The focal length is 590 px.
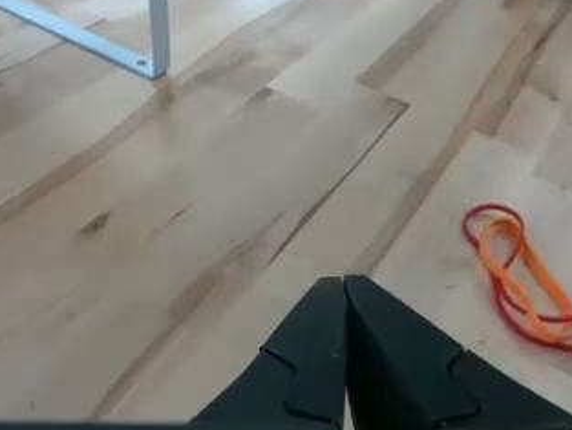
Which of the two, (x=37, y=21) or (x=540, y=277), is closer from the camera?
(x=540, y=277)

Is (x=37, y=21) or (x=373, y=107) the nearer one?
(x=373, y=107)

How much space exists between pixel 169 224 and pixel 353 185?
0.343ft

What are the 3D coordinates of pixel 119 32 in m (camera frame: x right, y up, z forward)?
(-0.123, 0.135, 0.432)

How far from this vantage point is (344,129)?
0.37 meters

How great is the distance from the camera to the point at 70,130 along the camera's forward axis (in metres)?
0.35

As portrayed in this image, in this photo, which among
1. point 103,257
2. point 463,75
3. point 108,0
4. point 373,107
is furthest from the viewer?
point 108,0

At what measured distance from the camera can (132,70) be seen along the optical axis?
396 mm

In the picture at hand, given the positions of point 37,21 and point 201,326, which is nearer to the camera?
point 201,326

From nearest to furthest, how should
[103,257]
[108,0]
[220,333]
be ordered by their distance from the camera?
[220,333] → [103,257] → [108,0]

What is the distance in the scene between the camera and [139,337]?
0.26 metres

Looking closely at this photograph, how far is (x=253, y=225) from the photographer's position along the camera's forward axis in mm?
307

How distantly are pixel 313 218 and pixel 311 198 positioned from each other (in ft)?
0.05

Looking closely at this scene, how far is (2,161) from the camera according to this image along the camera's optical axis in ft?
1.07

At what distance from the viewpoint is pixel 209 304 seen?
0.890 feet

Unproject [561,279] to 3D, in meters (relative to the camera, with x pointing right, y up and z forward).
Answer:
(0.139, -0.032, 0.297)

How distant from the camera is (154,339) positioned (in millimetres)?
257

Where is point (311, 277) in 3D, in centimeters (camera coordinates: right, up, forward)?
(1.2, -3.0, 28.7)

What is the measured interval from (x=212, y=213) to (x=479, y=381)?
252 millimetres

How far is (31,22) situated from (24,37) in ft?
0.06

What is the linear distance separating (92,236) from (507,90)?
296mm

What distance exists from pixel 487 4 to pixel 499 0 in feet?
0.06

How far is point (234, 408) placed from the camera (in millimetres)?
61
